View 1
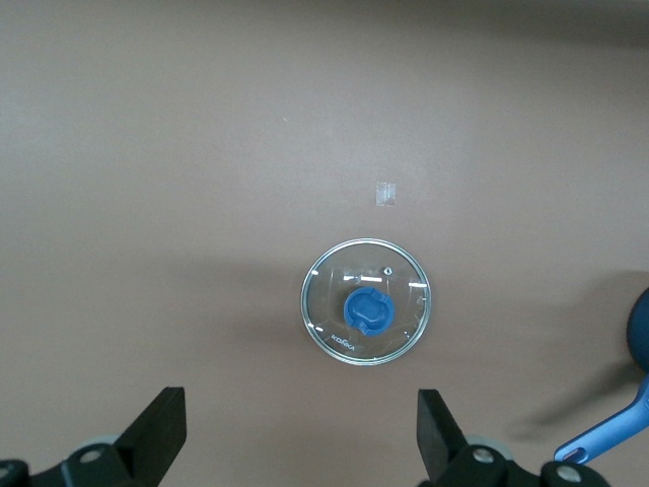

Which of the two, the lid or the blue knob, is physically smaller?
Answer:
the blue knob
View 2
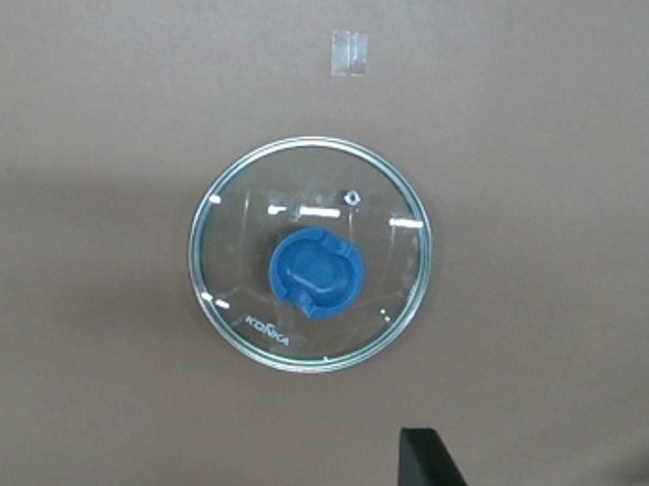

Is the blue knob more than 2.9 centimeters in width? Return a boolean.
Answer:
true
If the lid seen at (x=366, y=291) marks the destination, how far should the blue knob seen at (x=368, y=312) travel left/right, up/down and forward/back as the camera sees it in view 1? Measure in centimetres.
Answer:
left by 0.2 centimeters, up by 2.4 centimeters, forward by 0.2 centimeters
